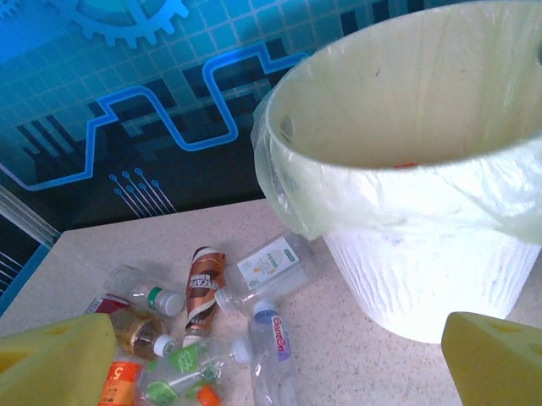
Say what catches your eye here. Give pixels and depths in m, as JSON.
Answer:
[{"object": "brown-labelled bottle", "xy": [204, 283], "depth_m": 0.524}, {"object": "bin wall", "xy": [423, 262], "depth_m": 0.248}]

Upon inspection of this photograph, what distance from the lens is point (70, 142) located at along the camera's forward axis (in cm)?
69.1

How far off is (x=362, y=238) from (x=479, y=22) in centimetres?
25.3

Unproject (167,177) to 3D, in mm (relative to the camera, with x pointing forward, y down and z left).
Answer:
(722, -64, 229)

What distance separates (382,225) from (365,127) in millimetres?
225

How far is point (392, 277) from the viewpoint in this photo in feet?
0.95

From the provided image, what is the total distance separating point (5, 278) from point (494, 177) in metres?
1.05

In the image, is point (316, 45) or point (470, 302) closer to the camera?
point (470, 302)

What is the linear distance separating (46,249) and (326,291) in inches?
32.62

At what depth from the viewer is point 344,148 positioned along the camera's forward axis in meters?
0.41

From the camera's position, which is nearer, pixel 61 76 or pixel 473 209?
pixel 473 209

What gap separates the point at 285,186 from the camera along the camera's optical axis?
29.0cm

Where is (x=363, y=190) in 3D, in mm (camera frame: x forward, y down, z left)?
(211, -10, -58)

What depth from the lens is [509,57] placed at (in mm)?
323

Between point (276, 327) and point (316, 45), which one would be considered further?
point (316, 45)

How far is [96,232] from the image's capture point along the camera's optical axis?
33.41 inches

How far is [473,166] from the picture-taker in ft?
0.61

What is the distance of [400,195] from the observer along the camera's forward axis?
0.652 ft
